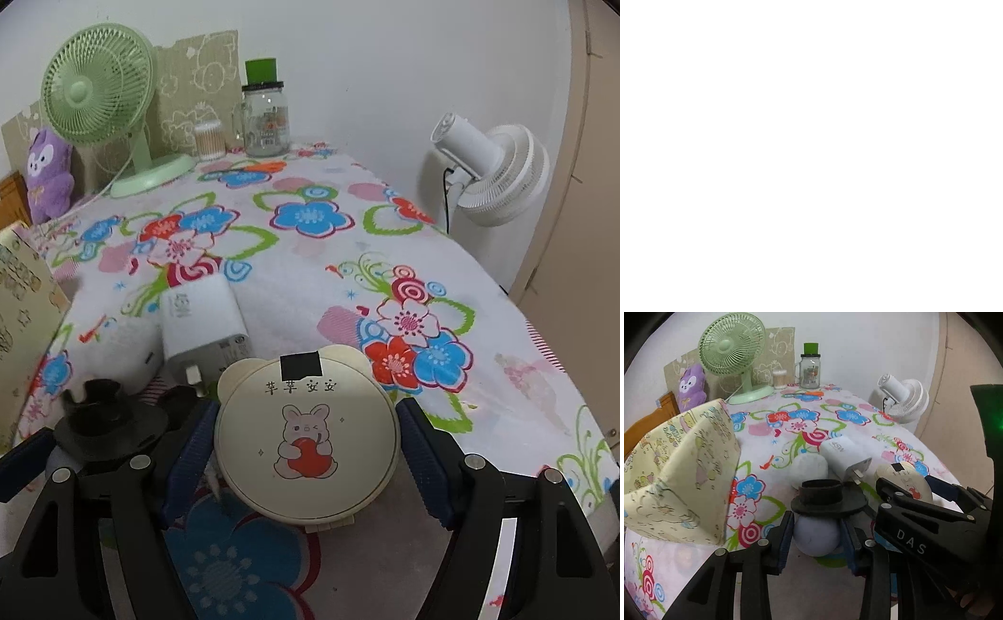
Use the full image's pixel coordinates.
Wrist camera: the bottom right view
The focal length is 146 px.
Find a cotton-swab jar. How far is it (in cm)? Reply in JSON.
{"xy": [779, 379], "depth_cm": 45.1}
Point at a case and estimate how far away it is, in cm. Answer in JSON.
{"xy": [809, 469], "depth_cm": 16.5}
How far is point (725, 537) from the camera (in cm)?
12.5
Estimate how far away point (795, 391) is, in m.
0.45
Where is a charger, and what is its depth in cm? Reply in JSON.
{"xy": [842, 455], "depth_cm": 17.4}
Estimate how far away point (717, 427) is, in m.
0.13
